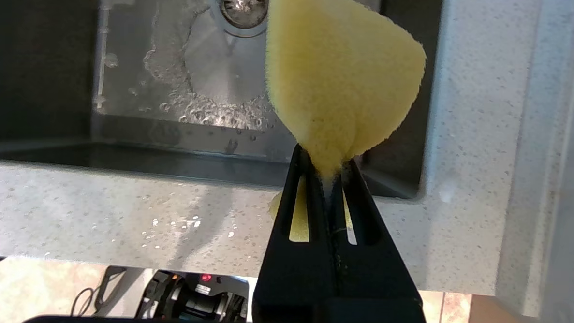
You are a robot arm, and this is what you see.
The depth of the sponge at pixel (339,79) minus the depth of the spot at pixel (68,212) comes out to -22.8 centimetres.
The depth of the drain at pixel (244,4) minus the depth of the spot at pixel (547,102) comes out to 16.9 centimetres.
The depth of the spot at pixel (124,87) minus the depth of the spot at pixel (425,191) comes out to 15.2 centimetres.
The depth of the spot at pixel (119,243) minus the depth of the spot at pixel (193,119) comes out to -18.3 centimetres.
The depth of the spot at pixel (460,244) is 36.8 centimetres.
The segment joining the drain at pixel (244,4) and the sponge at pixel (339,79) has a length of 47.1 centimetres.
